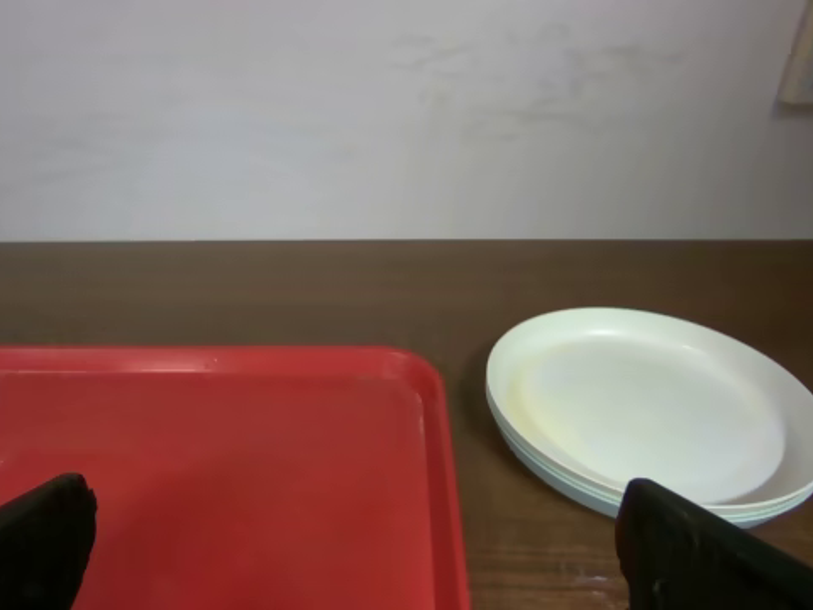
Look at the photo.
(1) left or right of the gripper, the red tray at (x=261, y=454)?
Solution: Going by the photo, left.
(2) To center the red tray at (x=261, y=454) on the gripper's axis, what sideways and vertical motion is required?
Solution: Shift 57 mm left and 153 mm down.
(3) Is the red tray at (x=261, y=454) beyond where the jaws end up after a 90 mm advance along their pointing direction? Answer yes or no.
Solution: Yes.
